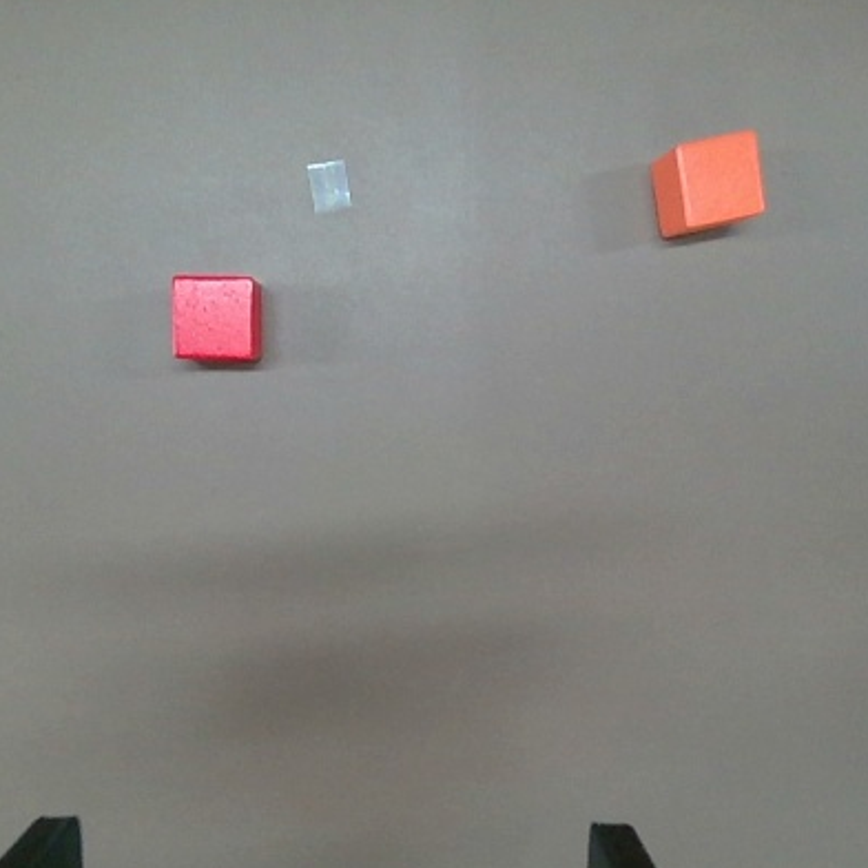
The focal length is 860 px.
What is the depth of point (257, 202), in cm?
55.4
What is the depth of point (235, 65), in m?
0.538
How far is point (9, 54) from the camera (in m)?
0.530
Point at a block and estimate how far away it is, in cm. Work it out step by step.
Position in the image: (707, 184)
Endpoints: (698, 140), (718, 226)
Size in pixels = √((718 − 698)² + (226 − 140)²) = 88 px
Physical size ≈ 5.3 cm
Distance from the camera = focal length × physical size ÷ size in pixels = 860 × 5.3 ÷ 88 = 51.8 cm
